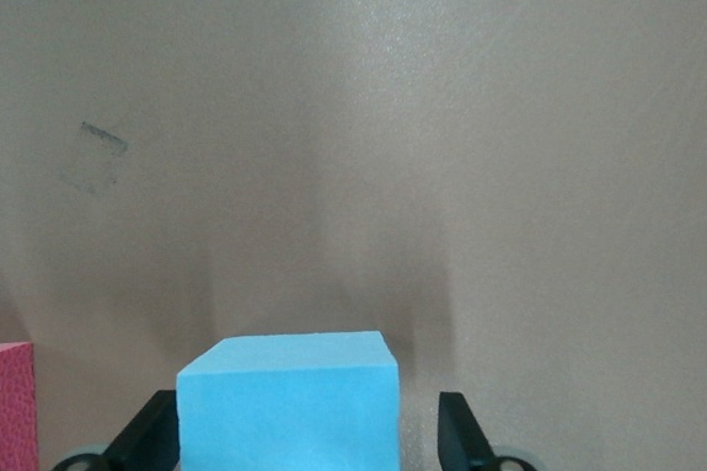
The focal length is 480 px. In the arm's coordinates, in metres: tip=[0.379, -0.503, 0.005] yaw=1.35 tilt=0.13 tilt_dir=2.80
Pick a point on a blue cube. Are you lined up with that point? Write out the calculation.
Blue cube: pixel (289, 429)
Spot straight below the gripper: (309, 422)
Offset right in the picture ≈ -0.002 m
Offset up in the picture ≈ 0.015 m
Picture right, in the arm's axes = (cos(yaw), sin(yaw)) = (cos(1.35), sin(1.35)) = (0.219, 0.976)
Picture up, in the arm's axes = (-sin(yaw), cos(yaw)) = (-0.976, 0.219)
Move = offset right · picture right + offset up · picture up = -0.002 · (0.219, 0.976) + 0.015 · (-0.976, 0.219) = (-0.015, 0.001) m
Goal = tip + move = (0.379, -0.503) + (-0.015, 0.001) = (0.364, -0.502) m
Length of the move = √((-0.015)² + 0.001²) = 0.015 m
Lined up (within 0.02 m)? 0.015 < 0.02, so yes
